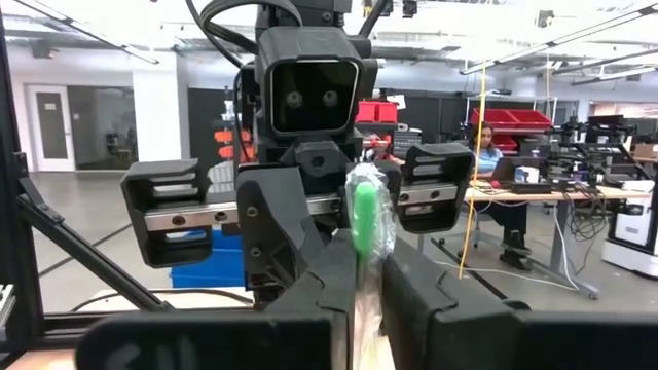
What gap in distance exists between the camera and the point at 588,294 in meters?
2.392

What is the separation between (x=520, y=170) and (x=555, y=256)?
0.778m

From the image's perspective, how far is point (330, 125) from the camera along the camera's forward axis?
0.619 feet

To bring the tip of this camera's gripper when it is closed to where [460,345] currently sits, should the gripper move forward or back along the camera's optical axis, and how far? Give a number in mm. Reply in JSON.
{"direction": "back", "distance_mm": 62}

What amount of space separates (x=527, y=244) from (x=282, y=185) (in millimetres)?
3552

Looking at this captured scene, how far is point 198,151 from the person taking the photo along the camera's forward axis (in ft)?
14.359

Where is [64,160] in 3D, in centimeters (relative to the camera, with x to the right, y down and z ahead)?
(-405.4, -38.3, 498.5)

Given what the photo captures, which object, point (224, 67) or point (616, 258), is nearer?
point (616, 258)

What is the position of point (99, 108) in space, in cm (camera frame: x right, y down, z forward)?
(-355.7, -119.3, 504.1)

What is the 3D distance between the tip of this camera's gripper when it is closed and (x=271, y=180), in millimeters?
65

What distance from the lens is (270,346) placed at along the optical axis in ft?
0.114

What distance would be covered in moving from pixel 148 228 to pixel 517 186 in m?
2.601

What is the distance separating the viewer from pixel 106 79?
4943mm

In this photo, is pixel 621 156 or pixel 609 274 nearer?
pixel 609 274

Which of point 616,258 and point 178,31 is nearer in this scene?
point 616,258

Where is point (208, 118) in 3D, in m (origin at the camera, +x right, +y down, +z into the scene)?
(-1.596, -0.878, 4.308)

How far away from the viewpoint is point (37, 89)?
4.836 metres

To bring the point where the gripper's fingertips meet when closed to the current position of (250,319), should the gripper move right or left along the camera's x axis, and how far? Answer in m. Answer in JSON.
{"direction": "left", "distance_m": 0.019}

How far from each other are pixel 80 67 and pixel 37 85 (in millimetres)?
684

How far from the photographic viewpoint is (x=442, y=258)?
3031 mm

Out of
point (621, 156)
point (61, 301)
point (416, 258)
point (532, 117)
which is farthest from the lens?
point (532, 117)

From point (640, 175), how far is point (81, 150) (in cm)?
700.5

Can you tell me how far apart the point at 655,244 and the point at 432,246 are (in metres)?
1.723

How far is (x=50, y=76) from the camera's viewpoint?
4830 mm

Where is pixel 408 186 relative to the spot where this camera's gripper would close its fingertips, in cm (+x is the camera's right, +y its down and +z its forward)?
(3.5, -1.8, 8.5)

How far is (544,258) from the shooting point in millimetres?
2831

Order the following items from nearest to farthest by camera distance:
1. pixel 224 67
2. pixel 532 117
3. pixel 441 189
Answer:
pixel 441 189 < pixel 532 117 < pixel 224 67
